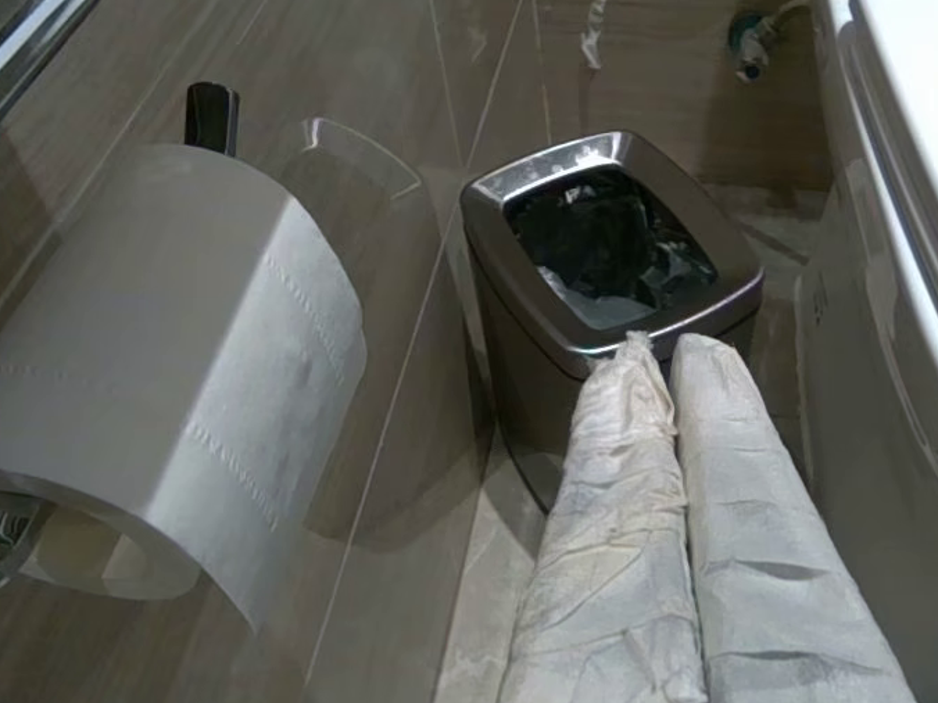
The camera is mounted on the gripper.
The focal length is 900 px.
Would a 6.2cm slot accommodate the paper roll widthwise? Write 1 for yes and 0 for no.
0
